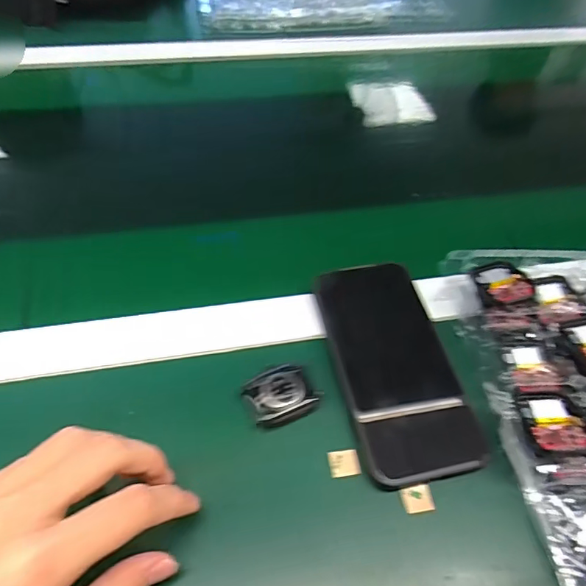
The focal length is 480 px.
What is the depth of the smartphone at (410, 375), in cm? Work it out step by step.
Opposite edges: (362, 266), (430, 481)
Real size across the line of sight ≈ 15.3 cm
Size in pixels = √((430 - 362)² + (481 - 266)²) = 225 px
Depth = focal length × real size / size in pixels = 480 × 15.3 / 225 = 32.6 cm
